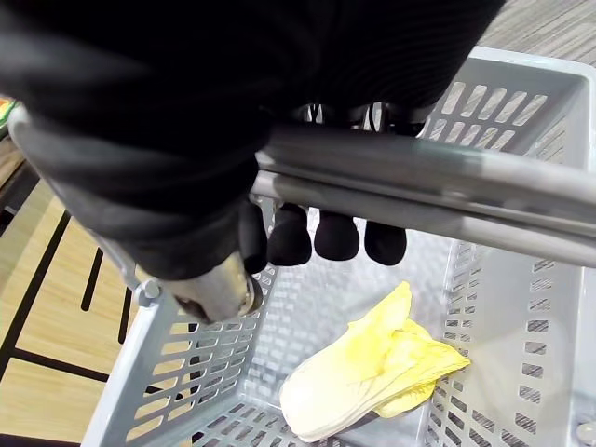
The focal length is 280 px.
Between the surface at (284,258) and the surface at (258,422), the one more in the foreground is the surface at (284,258).
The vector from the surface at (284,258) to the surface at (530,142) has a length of 266mm.
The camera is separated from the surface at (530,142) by 248mm.
